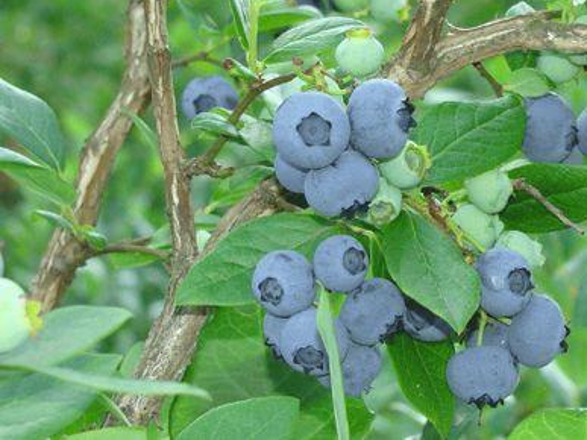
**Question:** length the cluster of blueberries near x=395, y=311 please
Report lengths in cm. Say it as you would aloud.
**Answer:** Seven centimetres

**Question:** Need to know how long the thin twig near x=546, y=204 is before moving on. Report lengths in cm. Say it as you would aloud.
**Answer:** Two centimetres

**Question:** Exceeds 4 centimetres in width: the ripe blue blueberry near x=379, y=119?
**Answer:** No

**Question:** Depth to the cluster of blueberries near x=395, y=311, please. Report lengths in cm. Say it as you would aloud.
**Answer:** Forty centimetres

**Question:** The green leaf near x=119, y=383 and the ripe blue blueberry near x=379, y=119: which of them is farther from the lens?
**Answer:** The ripe blue blueberry

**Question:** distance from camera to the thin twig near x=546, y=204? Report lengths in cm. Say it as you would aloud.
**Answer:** Forty-two centimetres

